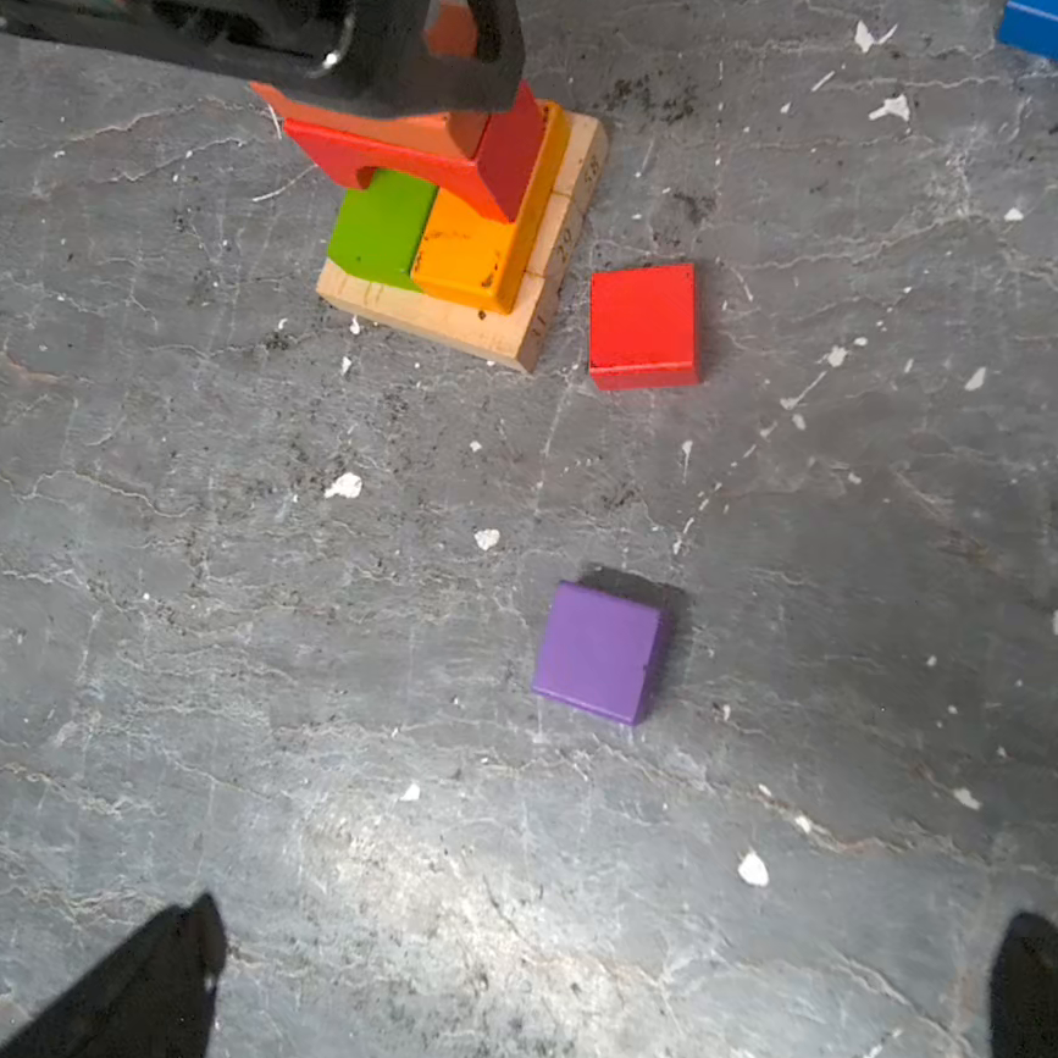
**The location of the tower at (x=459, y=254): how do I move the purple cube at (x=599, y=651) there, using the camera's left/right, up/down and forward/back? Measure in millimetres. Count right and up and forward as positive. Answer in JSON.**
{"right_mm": -40, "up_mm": 103, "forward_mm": 18}

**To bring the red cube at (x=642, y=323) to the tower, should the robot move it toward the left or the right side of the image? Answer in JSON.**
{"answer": "left"}

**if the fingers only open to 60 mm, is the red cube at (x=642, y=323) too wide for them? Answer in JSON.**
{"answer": false}

